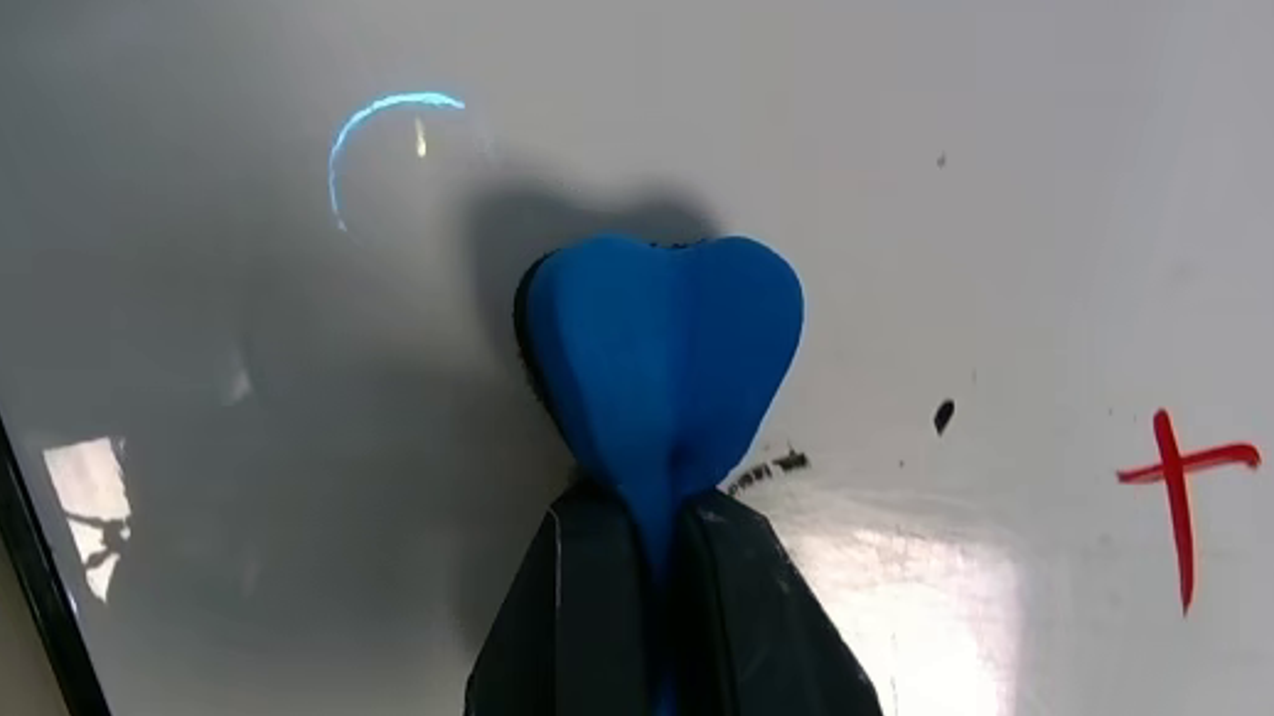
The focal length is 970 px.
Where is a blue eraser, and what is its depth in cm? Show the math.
Position in the image: (657, 348)
Edges: (568, 442), (801, 290)
Size in pixels = sqrt((801 - 568)^2 + (442 - 290)^2) = 278 px
True size: about 3.5 cm
Depth = focal length * true size / size in pixels = 970 * 3.5 / 278 = 12.2 cm
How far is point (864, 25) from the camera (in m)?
0.135
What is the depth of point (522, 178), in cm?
13.2
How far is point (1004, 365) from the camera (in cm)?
15.0
